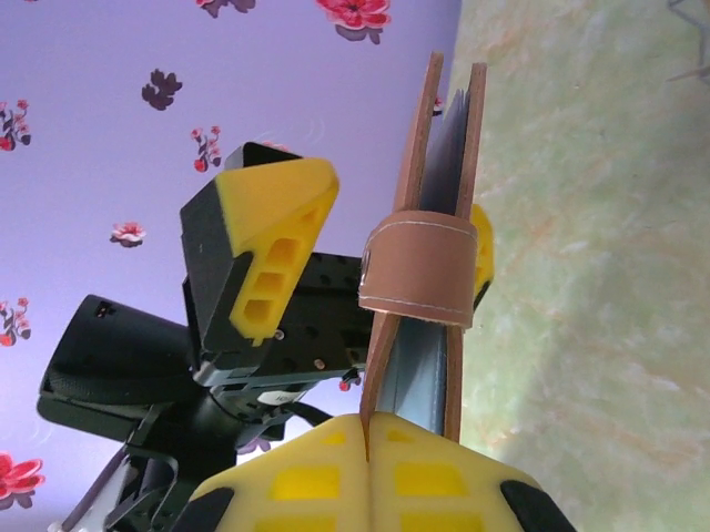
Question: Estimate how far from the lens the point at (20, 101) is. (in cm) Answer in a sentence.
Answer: In camera coordinates, the point at (20, 101) has a depth of 56.1 cm.

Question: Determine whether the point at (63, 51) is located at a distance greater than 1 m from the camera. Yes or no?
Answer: No.

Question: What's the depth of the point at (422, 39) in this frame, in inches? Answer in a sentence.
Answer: Seen from the camera, the point at (422, 39) lies at a depth of 27.2 in.

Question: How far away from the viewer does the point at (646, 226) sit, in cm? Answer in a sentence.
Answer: The point at (646, 226) appears at a camera distance of 28.6 cm.

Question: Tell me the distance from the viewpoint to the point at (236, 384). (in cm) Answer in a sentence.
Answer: The camera is separated from the point at (236, 384) by 17.1 cm.

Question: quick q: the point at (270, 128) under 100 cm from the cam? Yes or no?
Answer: Yes.

